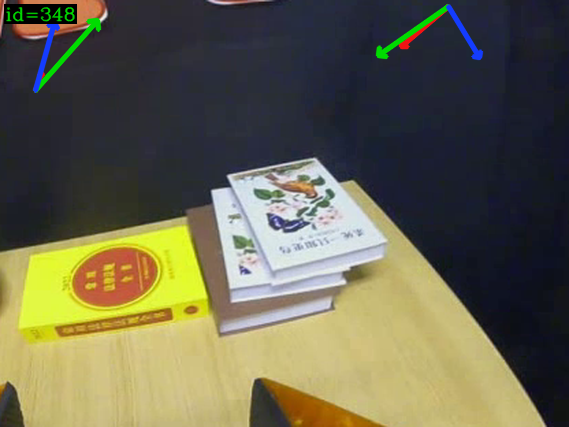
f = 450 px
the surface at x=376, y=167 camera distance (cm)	90.5
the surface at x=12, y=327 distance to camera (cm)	54.4
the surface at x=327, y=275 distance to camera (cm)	58.7
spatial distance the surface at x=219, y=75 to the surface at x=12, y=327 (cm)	56.8
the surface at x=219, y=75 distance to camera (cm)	71.8
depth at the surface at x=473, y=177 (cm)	98.8
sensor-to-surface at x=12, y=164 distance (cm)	69.4
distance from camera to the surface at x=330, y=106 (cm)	80.6
